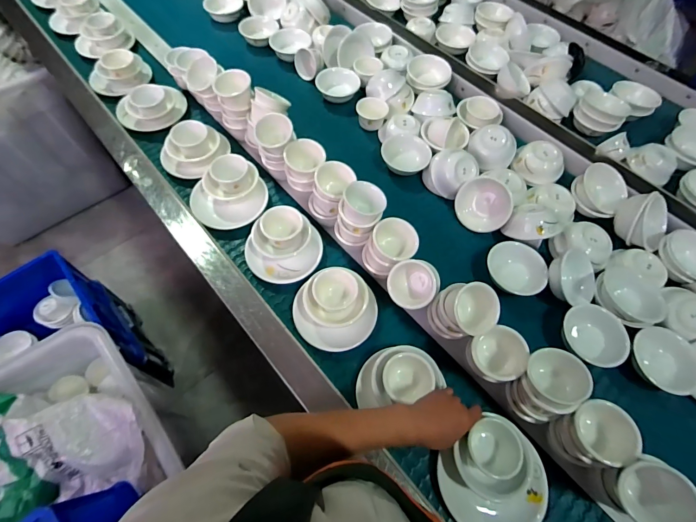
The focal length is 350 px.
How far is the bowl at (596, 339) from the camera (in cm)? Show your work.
Endpoints: (562, 335), (628, 335)
True size ~ 11.7 cm
Size in pixels = 628 - 562 = 66 px
Distance = focal length * true size / size in pixels = 350 * 11.7 / 66 = 62.0 cm
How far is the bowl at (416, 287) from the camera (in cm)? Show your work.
Endpoints: (386, 284), (440, 284)
True size ~ 9.1 cm
Size in pixels = 440 - 386 = 54 px
Distance = focal length * true size / size in pixels = 350 * 9.1 / 54 = 59.0 cm
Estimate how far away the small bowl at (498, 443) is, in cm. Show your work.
Endpoints: (495, 414), (495, 478)
True size ~ 9.5 cm
Size in pixels = 478 - 414 = 64 px
Distance = focal length * true size / size in pixels = 350 * 9.5 / 64 = 52.0 cm
